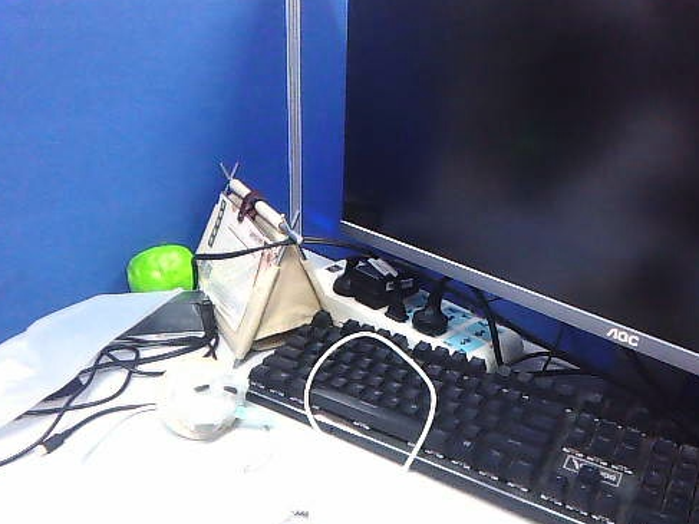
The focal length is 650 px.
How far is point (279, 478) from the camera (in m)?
0.547
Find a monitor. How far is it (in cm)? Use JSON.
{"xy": [577, 119], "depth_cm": 47.4}
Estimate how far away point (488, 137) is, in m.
0.530
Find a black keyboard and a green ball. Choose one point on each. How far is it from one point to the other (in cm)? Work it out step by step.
Black keyboard: pixel (520, 440), depth ~ 54.0 cm
Green ball: pixel (160, 267), depth ~ 74.4 cm
Gap across the image ~ 38.8 cm
Depth gap = 74.4 - 54.0 = 20.4 cm
Total distance = sqrt(gap across the image**2 + depth gap**2) = sqrt(38.8**2 + 20.4**2) = 43.8 cm
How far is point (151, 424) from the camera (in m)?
0.606
